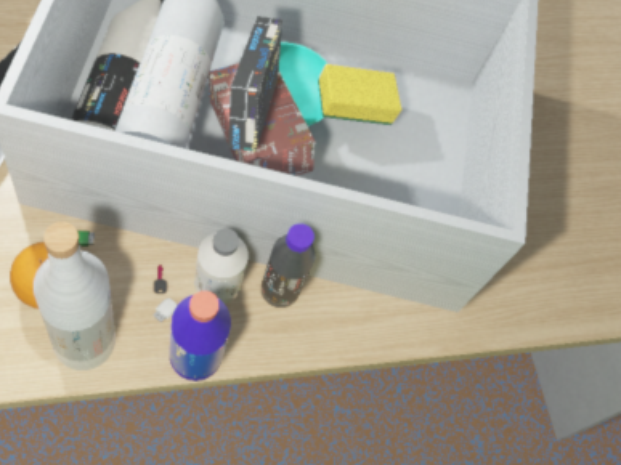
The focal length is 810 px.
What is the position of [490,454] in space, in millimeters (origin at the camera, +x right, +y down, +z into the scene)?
(394, 488, 1839)

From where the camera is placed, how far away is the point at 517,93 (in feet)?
3.315

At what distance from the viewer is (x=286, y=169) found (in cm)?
103.8

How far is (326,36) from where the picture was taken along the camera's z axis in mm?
1229

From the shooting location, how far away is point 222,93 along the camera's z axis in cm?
104.8

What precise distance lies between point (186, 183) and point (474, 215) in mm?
392

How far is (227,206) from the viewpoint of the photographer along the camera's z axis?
94.6 centimetres

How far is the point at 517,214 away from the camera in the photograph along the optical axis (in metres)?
0.912

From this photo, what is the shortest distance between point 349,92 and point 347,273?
25.7 centimetres

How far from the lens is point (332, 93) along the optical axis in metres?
1.107

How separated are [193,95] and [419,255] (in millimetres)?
339

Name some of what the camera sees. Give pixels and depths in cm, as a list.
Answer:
- box (254, 84): 89.3 cm
- sponge (358, 95): 112.0 cm
- bottle (175, 66): 98.4 cm

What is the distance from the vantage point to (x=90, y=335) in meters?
0.868

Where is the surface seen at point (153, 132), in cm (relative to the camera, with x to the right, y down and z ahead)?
(-18.5, -11.8, 93.4)

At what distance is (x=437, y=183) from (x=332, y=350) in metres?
0.300
